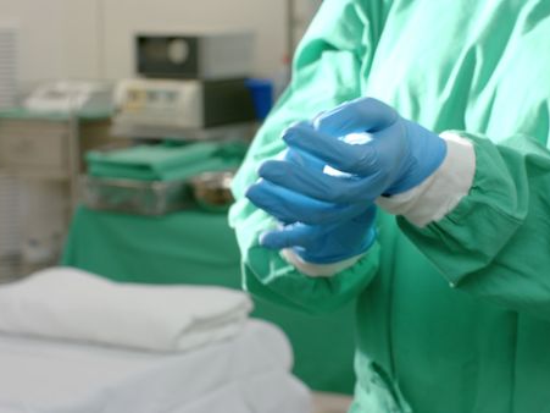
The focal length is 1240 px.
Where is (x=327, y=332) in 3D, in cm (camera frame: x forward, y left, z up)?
(312, -13, -32)

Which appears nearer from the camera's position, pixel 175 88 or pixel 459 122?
pixel 459 122

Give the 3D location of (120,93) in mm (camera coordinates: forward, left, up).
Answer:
(3775, 471, 343)

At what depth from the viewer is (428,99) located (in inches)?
47.4

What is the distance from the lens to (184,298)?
7.54ft

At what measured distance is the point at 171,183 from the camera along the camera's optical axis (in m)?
3.38

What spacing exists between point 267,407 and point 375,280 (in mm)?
1022

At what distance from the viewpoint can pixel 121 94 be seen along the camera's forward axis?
377 cm

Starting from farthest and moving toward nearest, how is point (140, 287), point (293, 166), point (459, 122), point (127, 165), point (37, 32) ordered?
point (37, 32) → point (127, 165) → point (140, 287) → point (459, 122) → point (293, 166)

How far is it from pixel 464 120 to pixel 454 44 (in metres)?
0.08

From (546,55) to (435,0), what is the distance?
167mm

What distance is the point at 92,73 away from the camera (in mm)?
4457

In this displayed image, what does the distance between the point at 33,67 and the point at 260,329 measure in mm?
2235

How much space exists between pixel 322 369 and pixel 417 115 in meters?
2.02

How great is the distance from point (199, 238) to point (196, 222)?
0.15 ft

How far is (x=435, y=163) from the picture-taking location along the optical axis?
963mm

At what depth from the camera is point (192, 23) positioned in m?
4.30

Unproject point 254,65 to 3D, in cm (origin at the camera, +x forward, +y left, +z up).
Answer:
(415, 7, 47)

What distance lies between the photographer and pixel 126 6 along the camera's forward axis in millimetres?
4368

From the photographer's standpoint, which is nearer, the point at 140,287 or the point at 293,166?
the point at 293,166

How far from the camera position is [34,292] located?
2.33 metres

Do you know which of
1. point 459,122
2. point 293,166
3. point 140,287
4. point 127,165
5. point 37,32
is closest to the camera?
point 293,166

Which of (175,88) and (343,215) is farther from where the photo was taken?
(175,88)
